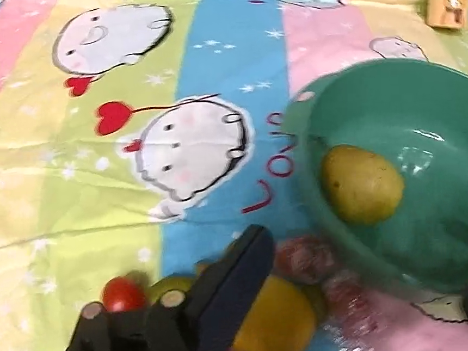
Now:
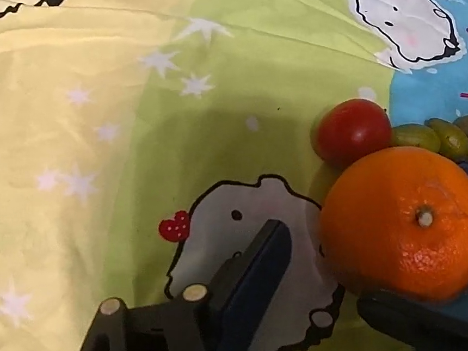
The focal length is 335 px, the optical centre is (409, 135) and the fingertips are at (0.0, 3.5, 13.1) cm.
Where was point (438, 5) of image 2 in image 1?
[234, 106]
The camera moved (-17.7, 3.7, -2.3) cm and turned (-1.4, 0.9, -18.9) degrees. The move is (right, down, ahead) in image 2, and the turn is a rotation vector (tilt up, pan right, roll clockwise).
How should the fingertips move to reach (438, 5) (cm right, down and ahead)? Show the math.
Same point in image 1: (234, 106)
Lens distortion: too large to triangulate
Estimated depth ≈ 29.7 cm
Right of the camera ≈ 2.8 cm
Down from the camera ≈ -12.2 cm
From the fingertips = (right, down, depth) − fingertips = (2.8, -12.2, 29.7) − (0.0, 3.5, 13.1) = (2.8, -15.7, 16.6) cm
Would the fingertips close on that exact spot? no
